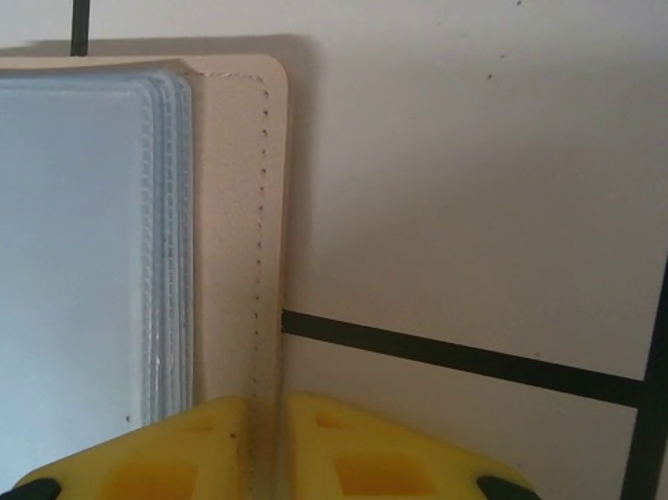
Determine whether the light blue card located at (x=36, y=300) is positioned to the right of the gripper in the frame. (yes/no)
no
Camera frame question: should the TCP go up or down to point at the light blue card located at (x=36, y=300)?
up
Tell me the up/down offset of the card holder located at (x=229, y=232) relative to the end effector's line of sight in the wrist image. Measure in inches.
up: 1.2 inches
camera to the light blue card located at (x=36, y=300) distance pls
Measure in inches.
about 4.0 inches
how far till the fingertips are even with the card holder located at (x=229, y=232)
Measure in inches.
about 0.4 inches
